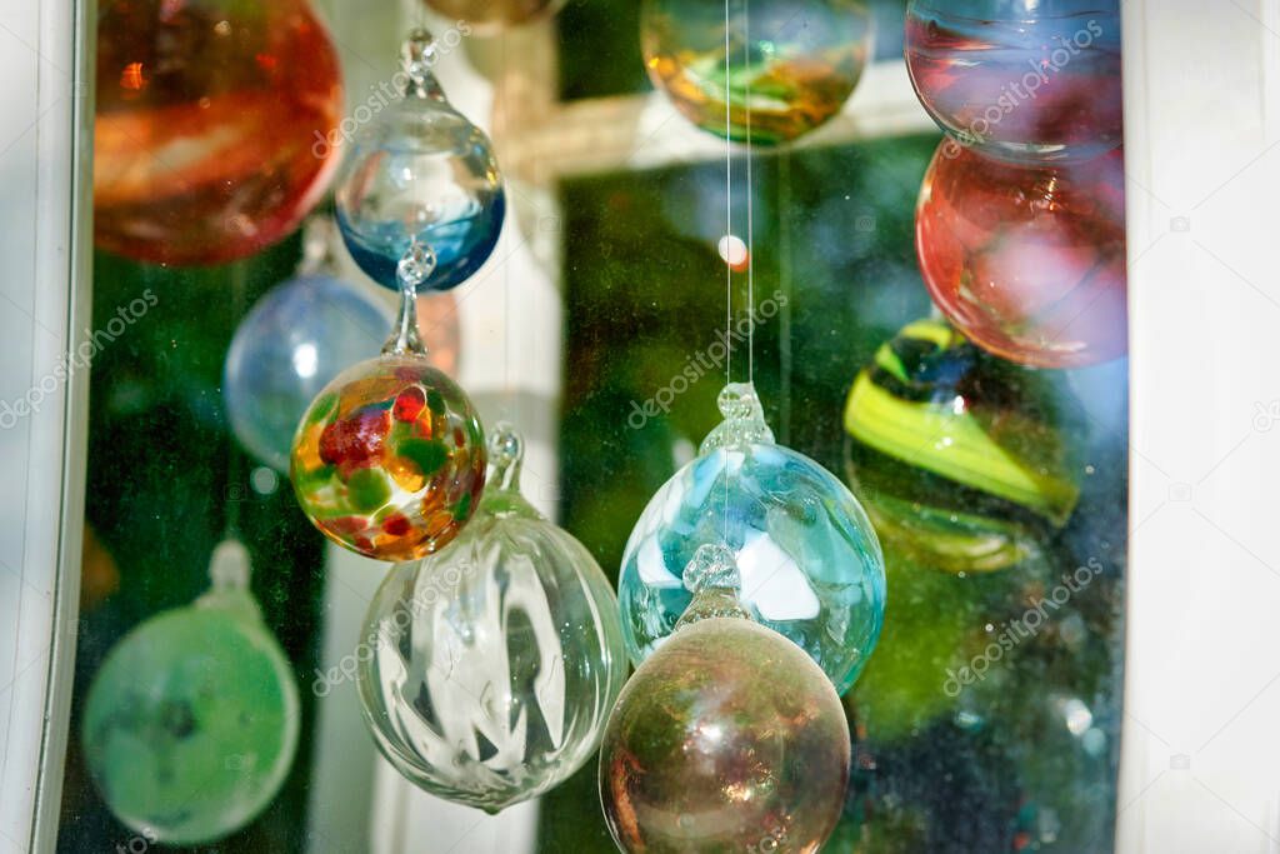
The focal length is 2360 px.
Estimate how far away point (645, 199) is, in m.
0.82
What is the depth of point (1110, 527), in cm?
76.6
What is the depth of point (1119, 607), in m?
0.76
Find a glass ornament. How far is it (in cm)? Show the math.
Pixel: (491, 653)
Opposite edges: (465, 803), (519, 438)
Apparent size = √((519 − 465)² + (803 − 438)²) = 369 px
True size ≈ 11.2 cm
Distance from the camera = focal length × true size ÷ apparent size = 2360 × 11.2 ÷ 369 = 71.6 cm
